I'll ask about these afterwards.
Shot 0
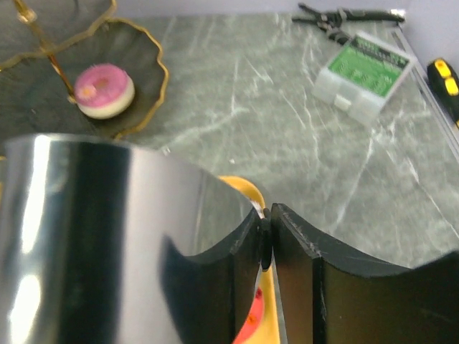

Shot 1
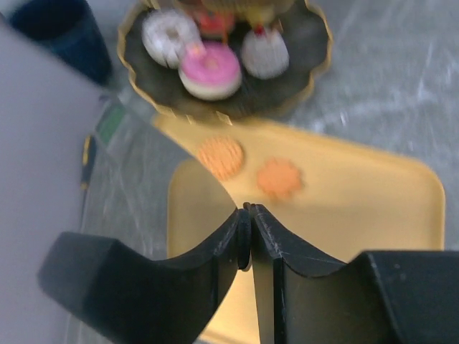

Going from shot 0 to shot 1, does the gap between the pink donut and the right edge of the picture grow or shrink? shrink
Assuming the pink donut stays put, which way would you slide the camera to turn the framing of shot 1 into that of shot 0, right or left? right
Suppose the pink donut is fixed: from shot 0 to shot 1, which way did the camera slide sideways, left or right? left
